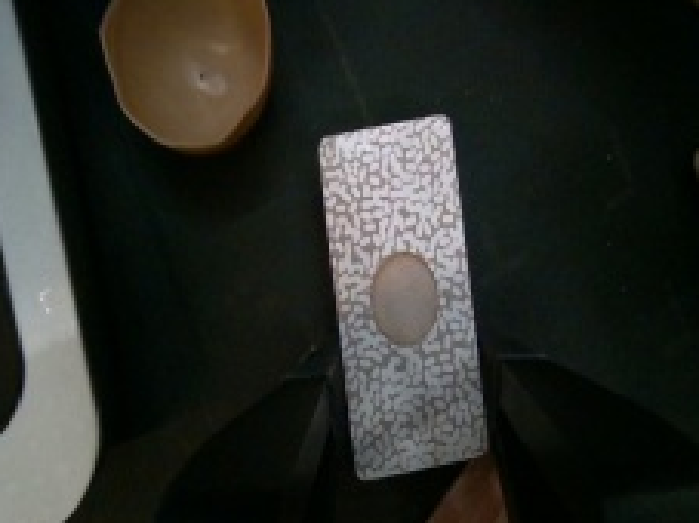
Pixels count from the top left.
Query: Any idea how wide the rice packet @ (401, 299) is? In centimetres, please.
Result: 3.4cm.
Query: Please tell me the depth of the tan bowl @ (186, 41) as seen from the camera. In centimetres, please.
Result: 13.8cm.
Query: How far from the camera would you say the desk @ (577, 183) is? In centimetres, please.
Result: 15.6cm.
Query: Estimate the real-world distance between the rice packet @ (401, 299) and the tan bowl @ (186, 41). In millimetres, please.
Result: 84mm.
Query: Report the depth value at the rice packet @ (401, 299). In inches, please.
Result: 4.8in.
